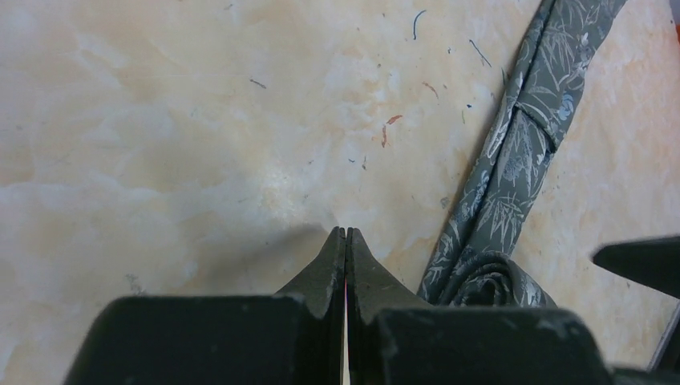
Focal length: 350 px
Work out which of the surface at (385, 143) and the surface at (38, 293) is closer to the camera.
surface at (38, 293)
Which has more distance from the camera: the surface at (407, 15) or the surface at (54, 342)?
surface at (407, 15)
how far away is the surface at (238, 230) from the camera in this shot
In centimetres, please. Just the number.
13.9
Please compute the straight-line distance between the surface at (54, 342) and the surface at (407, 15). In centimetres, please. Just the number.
21.1
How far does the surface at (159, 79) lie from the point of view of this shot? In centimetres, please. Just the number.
12.7
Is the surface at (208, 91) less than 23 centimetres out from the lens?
Yes
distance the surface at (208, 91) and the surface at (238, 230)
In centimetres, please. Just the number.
5.6
